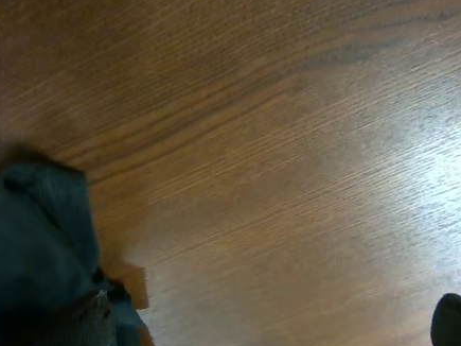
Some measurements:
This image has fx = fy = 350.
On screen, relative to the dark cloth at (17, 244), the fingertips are lower.
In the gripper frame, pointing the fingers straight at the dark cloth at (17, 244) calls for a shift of 18 centimetres left and 7 centimetres down.
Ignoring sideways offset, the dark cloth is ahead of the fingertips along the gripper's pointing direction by 12 centimetres.
